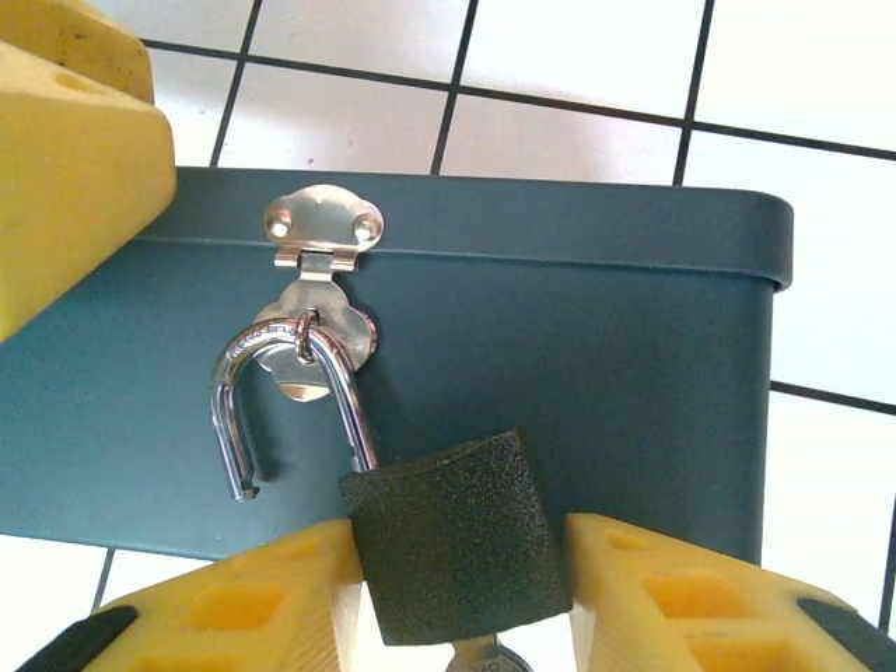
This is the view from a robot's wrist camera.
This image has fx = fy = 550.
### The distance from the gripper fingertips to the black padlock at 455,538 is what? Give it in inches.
0.5 in

